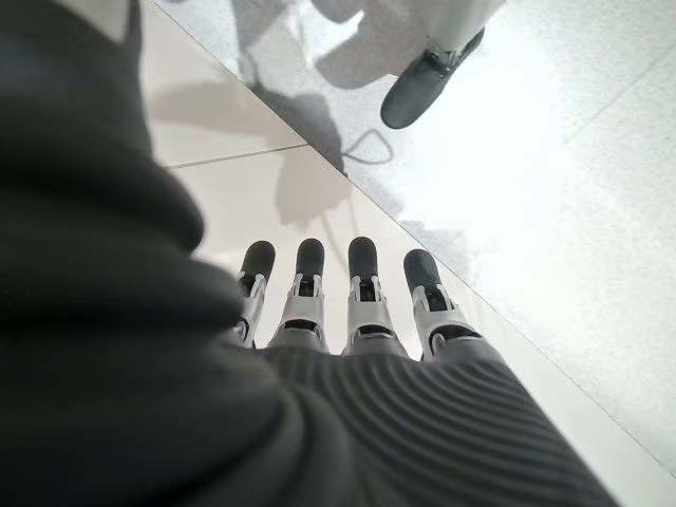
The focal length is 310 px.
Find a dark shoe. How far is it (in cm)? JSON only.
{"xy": [420, 83], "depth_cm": 47.1}
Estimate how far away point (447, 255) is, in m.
0.572
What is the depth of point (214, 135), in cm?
29.1
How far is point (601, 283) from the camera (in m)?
0.524
